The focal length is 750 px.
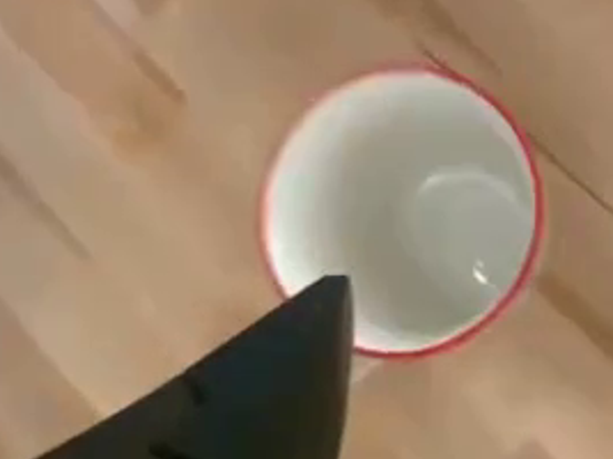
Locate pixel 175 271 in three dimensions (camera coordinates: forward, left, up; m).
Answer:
(0.370, 0.059, -0.019)

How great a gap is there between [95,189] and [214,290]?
0.084m

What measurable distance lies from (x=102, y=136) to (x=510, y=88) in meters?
0.205

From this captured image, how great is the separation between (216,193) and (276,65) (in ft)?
0.219

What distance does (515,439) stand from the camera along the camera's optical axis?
301 mm

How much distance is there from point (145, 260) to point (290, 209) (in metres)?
0.158

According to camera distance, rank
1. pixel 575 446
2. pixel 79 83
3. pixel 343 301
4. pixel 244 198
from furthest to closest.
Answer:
1. pixel 79 83
2. pixel 244 198
3. pixel 575 446
4. pixel 343 301

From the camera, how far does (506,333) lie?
1.003 feet

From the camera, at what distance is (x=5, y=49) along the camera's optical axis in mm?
427

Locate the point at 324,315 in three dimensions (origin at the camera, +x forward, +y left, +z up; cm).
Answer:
(9.0, -0.2, -1.0)

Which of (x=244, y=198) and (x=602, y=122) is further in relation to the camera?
(x=244, y=198)

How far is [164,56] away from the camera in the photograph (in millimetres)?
385

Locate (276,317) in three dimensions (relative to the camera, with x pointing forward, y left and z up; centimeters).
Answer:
(9.0, 0.3, -1.0)

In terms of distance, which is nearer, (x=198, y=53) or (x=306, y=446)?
(x=306, y=446)

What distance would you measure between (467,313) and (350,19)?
0.146 metres

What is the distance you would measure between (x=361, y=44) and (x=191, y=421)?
298 millimetres

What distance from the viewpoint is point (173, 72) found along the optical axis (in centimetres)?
38.2

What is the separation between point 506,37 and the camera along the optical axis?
31.6 centimetres

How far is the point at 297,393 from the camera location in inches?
3.01

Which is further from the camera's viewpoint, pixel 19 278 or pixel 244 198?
pixel 19 278

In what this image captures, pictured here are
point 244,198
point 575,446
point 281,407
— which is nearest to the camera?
point 281,407

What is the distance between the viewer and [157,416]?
6.7 cm

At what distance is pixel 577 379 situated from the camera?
0.960 ft
